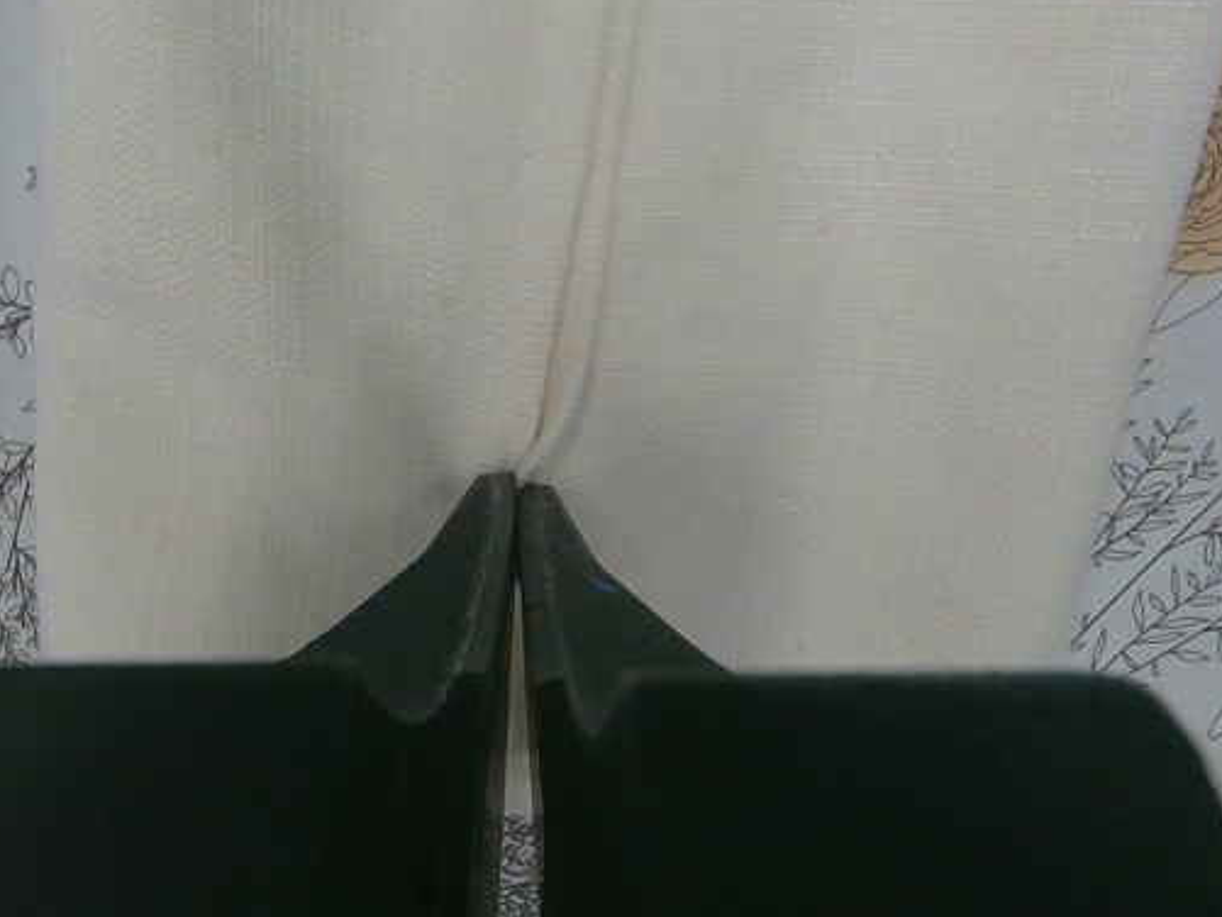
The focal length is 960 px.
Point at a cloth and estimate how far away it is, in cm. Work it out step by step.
Location: (681, 157)
Edges: (47, 229), (1174, 229)
Size in the image = 1174 - 47 = 1127 px
Real size ~ 15.9 cm
Depth = focal length * real size / size in the image = 960 * 15.9 / 1127 = 13.5 cm
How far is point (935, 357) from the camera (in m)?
0.143
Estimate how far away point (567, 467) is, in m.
0.149
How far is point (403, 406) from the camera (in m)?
0.144
